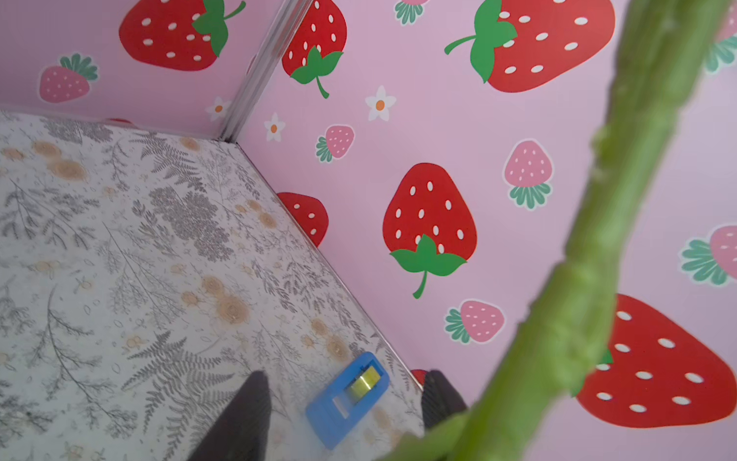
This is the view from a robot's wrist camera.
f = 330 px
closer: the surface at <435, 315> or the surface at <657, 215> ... The surface at <657, 215>
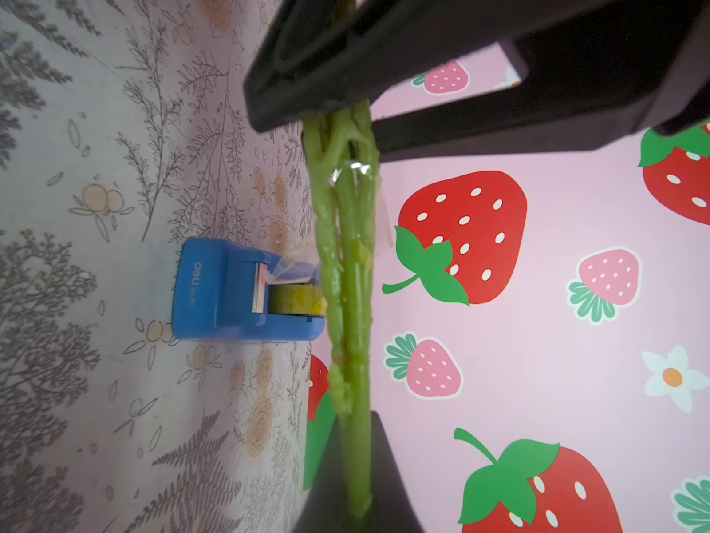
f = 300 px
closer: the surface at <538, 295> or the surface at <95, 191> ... The surface at <95, 191>
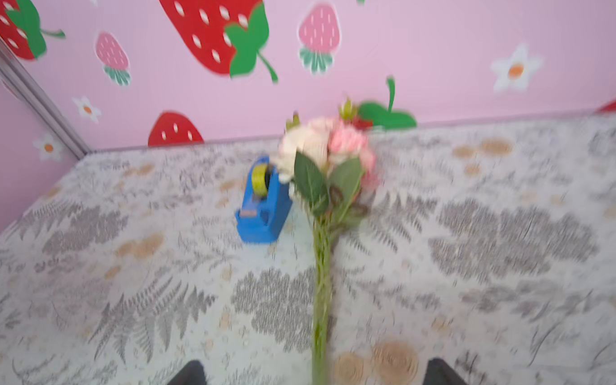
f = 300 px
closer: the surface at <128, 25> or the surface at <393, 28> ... The surface at <393, 28>
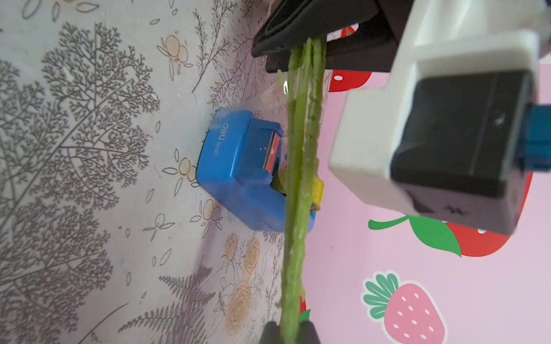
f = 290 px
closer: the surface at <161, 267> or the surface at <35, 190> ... The surface at <35, 190>
